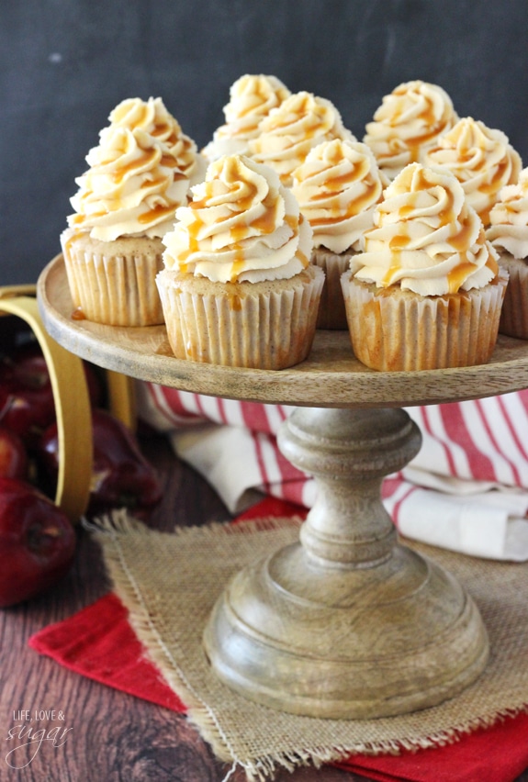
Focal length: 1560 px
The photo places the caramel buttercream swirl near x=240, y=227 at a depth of 62.6 cm.
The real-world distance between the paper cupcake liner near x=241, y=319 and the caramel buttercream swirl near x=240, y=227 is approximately 3.8 cm.
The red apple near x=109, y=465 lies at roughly 83.6 cm from the camera.
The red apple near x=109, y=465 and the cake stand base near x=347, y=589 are 18.4 cm apart.
